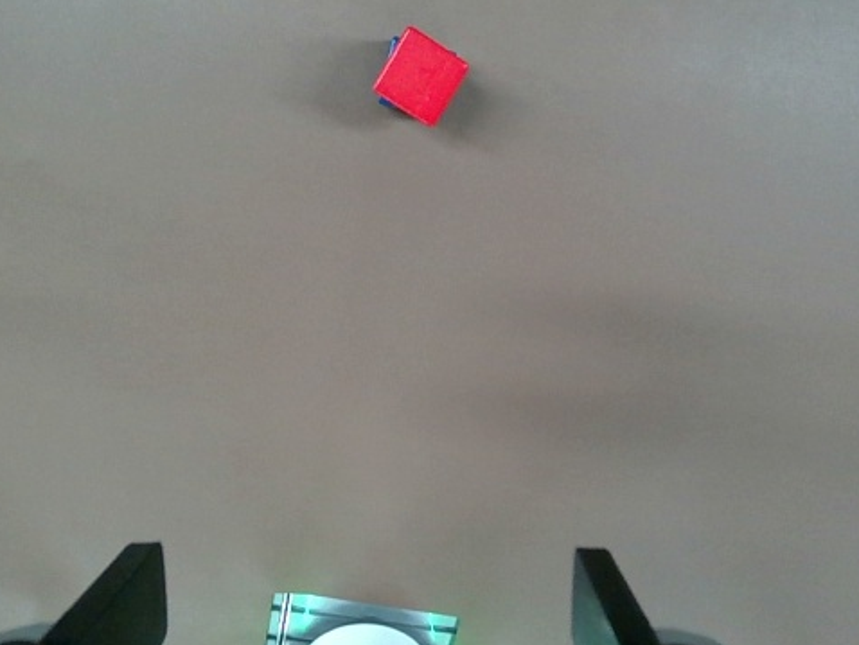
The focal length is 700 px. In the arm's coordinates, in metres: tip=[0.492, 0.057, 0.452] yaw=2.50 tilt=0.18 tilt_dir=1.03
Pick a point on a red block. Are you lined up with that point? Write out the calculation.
Red block: pixel (421, 76)
Going straight down, the gripper lands at: (394, 228)
Gap right in the image ≈ 0.022 m
Gap up in the image ≈ 0.123 m
Image right, in the arm's axes = (cos(yaw), sin(yaw)) = (cos(2.50), sin(2.50)) = (-0.801, 0.598)
Image up, in the arm's axes = (-sin(yaw), cos(yaw)) = (-0.598, -0.801)
Move = gap right × image right + gap up × image up = 0.022 × (-0.801, 0.598) + 0.123 × (-0.598, -0.801) = (-0.091, -0.085) m
Goal = tip + move = (0.492, 0.057) + (-0.091, -0.085) = (0.401, -0.028) m
Length of the move = √((-0.091)² + (-0.085)²) = 0.125 m
Lined up (within 0.02 m)? 0.125 ≥ 0.02, so no
